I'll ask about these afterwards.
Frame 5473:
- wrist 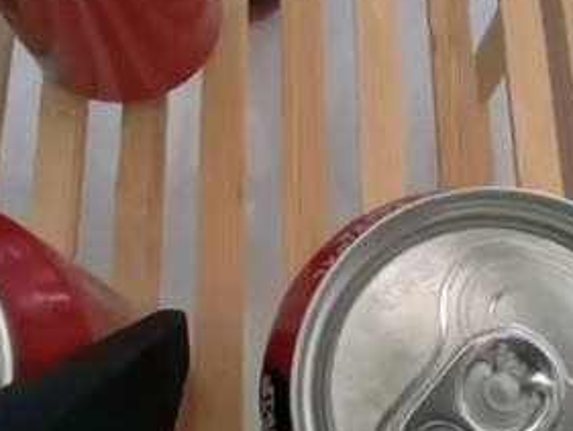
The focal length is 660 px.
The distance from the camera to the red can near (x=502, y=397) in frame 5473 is 0.08m.
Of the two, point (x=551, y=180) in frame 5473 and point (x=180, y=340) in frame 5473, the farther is point (x=551, y=180) in frame 5473.
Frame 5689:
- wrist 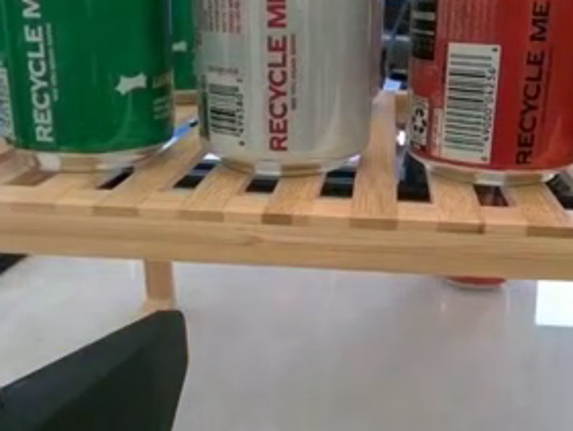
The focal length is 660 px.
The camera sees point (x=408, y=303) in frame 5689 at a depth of 0.53m.
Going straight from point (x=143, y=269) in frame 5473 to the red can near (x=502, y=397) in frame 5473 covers 0.15m.
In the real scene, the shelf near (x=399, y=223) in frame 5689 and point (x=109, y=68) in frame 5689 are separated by 0.11m, point to point.
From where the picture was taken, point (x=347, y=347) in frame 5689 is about 0.47m away.
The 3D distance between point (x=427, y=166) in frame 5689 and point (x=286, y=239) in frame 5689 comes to 0.07m.
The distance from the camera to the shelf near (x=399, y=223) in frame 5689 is 0.20m.
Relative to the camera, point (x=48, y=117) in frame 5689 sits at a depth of 0.23m.
